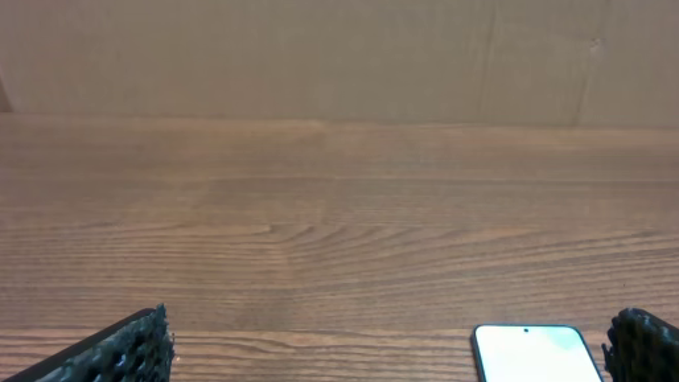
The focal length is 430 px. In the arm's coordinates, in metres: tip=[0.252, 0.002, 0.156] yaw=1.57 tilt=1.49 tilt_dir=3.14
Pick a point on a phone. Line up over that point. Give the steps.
Phone: at (544, 369)
Spot straight below the gripper: below the image
Offset right in the image ≈ 0.115 m
Offset up in the image ≈ 0.110 m
Image right, in the arm's axes = (cos(yaw), sin(yaw)) = (cos(1.57), sin(1.57)) = (0.001, 1.000)
Image up, in the arm's axes = (-sin(yaw), cos(yaw)) = (-1.000, 0.001)
Move = offset right * image right + offset up * image up = 0.115 * (0.001, 1.000) + 0.110 * (-1.000, 0.001) = (-0.110, 0.115) m
Goal = tip + move = (0.252, 0.002) + (-0.110, 0.115) = (0.142, 0.117) m
Length of the move = sqrt((-0.110)^2 + 0.115^2) = 0.159 m
Already lined up (within 0.02 m)? 0.159 >= 0.02, so no
